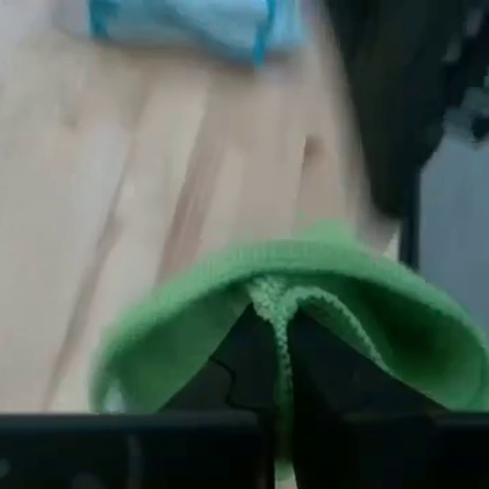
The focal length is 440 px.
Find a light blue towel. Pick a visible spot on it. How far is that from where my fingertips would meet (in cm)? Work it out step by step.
Where the fingertips would meet: pixel (273, 325), depth ~ 11.0 cm
Light blue towel: pixel (246, 29), depth ~ 38.1 cm
Forward = object depth - fingertip depth = 38.1 - 11.0 = 27.1 cm
Right of the fingertips ~ 0.2 cm
Down from the fingertips ~ -21.0 cm
Distance = sqrt(forward**2 + right**2 + down**2) = sqrt(27.1**2 + 0.2**2 + (-21.0)**2) = 34.3 cm
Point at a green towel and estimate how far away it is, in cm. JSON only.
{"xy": [294, 276], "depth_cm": 10.0}
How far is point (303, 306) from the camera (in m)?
0.10
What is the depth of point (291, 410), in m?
0.09
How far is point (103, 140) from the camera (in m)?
0.35
